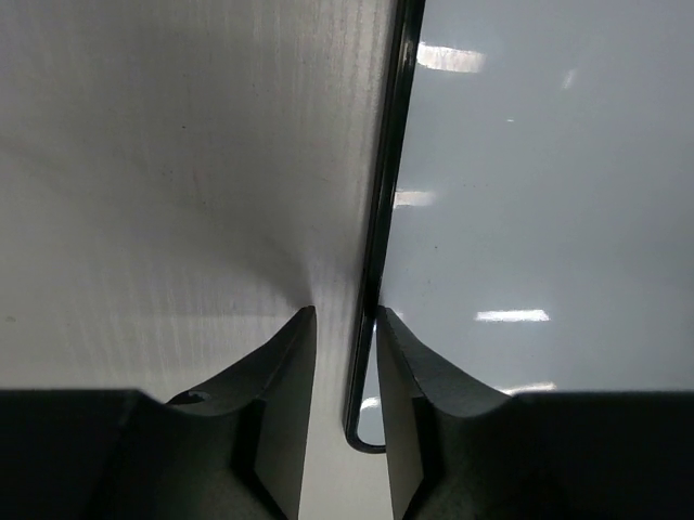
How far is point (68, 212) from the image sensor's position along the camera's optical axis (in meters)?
0.12

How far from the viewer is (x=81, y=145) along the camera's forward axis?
0.355ft

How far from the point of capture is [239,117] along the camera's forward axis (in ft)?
0.37

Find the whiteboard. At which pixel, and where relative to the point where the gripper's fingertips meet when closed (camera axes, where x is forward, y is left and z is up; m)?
(541,217), offset (-0.001, -0.069, 0.035)

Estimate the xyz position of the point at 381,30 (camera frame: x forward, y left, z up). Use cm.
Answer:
(10.7, -0.8, 6.0)

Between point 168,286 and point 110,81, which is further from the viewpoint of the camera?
point 168,286

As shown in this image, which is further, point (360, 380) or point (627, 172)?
point (360, 380)

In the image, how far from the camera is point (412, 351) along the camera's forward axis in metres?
0.10

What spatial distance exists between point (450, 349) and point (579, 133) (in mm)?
94

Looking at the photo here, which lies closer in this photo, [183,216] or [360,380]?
[183,216]

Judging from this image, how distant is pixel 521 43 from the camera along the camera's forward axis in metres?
0.12

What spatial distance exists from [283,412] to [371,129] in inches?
3.15

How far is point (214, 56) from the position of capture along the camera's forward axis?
10.3cm

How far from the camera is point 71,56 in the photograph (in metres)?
0.10

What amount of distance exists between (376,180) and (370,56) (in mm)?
34

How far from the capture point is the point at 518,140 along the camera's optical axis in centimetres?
13.1

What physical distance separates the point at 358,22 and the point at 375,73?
0.01m

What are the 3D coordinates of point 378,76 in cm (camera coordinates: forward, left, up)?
(11.3, -0.8, 5.1)
